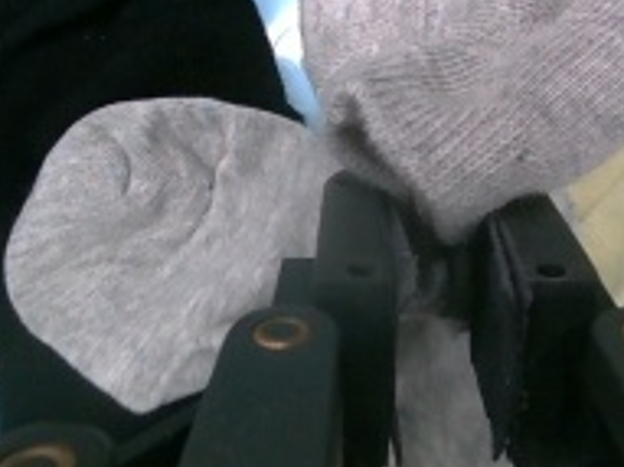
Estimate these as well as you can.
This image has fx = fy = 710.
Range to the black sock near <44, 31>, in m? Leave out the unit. 0.178
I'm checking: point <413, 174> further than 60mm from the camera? Yes
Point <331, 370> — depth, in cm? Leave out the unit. 6.8
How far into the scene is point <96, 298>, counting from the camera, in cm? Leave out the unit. 17.8
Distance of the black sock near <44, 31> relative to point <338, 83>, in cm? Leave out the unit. 10.8
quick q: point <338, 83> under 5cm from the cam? No
